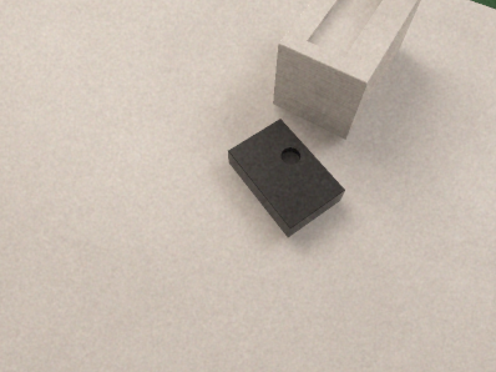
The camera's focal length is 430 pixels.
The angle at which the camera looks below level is 65°.
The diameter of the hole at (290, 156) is 15 mm.
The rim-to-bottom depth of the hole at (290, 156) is 6 mm.
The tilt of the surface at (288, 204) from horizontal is 0°.
